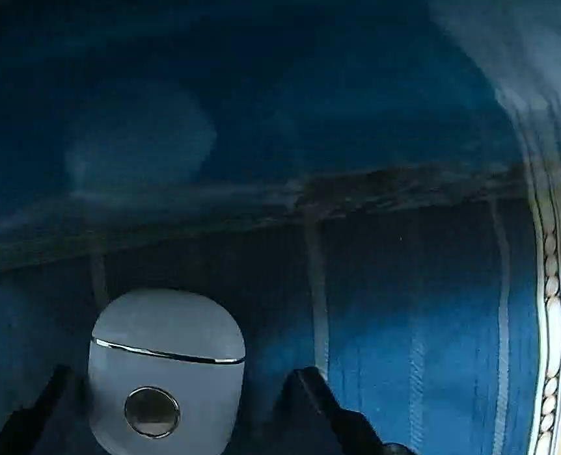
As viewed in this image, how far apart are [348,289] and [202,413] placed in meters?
0.057

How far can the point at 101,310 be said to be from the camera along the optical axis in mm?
116

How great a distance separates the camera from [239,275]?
121 millimetres

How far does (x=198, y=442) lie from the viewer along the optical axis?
0.315 ft

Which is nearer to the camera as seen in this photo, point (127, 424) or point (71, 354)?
point (127, 424)

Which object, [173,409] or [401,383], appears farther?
[401,383]

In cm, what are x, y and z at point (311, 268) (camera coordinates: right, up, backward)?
(1.0, -1.2, -12.3)

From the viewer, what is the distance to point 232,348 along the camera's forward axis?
0.102m

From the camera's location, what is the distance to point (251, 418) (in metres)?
0.117

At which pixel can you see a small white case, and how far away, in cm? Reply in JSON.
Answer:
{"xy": [167, 387], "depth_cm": 9.5}

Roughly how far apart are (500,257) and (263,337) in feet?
0.294

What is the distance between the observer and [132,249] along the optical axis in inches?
4.68

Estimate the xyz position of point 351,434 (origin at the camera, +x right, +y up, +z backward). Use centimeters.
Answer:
(1.8, -4.6, -8.2)

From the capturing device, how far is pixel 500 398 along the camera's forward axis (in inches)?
4.87

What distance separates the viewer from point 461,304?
126mm

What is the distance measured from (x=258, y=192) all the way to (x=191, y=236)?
0.080ft

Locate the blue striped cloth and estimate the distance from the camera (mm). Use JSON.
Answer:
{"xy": [417, 316], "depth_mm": 124}

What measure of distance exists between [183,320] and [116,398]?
2.8 cm
